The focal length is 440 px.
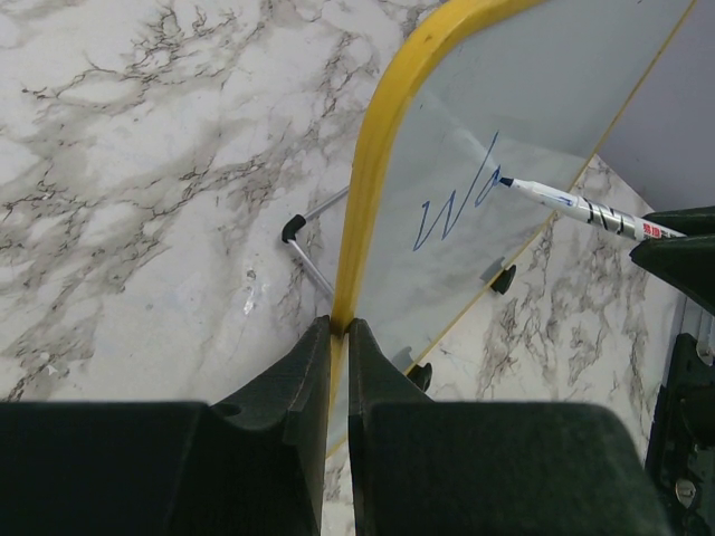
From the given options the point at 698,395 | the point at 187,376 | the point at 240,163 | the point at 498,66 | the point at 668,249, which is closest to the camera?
the point at 498,66

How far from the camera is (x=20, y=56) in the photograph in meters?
0.318

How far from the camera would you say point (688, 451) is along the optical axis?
457mm

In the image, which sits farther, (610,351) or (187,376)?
(610,351)

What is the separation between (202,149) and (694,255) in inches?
13.07

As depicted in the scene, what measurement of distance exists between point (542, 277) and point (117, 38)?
0.455m

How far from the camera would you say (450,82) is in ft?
0.313

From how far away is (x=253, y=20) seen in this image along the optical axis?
422 millimetres

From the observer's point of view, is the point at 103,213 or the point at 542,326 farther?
the point at 542,326

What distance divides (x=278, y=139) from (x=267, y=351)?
0.619 ft

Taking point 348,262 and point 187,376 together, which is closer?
point 348,262

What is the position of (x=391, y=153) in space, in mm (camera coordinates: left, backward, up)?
(-7, -95, 26)

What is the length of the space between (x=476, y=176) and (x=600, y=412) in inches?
4.96

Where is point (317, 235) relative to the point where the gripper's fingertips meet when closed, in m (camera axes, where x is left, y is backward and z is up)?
(0.030, -0.222, 0.051)

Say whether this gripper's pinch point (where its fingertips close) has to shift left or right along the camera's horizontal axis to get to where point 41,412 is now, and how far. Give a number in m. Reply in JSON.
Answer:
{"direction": "left", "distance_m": 0.018}

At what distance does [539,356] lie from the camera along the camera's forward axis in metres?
0.429

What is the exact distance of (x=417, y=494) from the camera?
0.032m

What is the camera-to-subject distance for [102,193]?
0.309m

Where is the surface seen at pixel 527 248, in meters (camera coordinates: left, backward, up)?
(-0.181, -0.474, 0.027)

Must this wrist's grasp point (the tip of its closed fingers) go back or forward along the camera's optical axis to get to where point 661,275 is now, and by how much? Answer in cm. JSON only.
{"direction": "forward", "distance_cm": 4.6}

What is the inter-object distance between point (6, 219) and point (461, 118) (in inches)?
12.00

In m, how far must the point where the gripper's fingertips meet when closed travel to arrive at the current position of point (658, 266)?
0.147

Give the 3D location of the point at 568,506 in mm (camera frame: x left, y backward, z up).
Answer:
(-14, -29, -15)

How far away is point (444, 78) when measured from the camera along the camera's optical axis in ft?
0.303

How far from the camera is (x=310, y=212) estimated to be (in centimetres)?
37.3

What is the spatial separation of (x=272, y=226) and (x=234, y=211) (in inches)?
1.25

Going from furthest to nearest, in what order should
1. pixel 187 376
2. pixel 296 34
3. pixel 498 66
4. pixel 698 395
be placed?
pixel 698 395 → pixel 296 34 → pixel 187 376 → pixel 498 66
